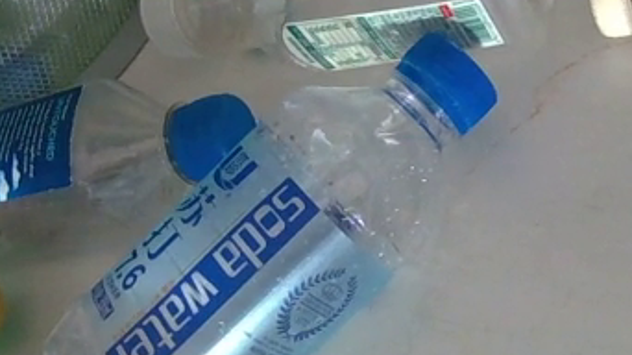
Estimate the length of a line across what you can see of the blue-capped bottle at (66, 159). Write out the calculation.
Actual size ≈ 5.5 cm
Endpoints: (50, 95), (85, 235)
Size in pixels = √((85 - 50)² + (235 - 95)²) = 144 px
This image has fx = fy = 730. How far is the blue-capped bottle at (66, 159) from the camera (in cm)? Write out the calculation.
Depth = focal length × actual size / size in pixels = 730 × 5.5 / 144 = 27.9 cm
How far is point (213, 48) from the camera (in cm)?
30.6
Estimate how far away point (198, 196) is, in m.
0.224
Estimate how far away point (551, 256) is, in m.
0.229
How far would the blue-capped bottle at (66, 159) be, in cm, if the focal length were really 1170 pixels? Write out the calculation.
Depth = focal length × actual size / size in pixels = 1170 × 5.5 / 144 = 44.7 cm
